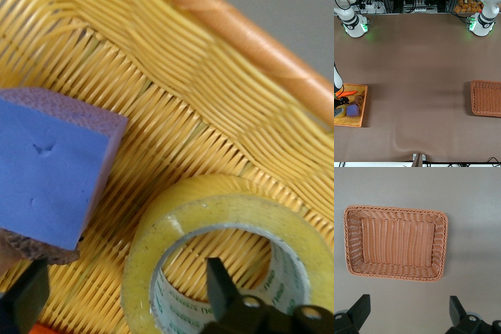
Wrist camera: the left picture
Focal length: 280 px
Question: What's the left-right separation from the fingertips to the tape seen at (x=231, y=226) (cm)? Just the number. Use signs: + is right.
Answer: 5.1

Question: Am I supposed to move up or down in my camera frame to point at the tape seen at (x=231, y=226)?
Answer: up

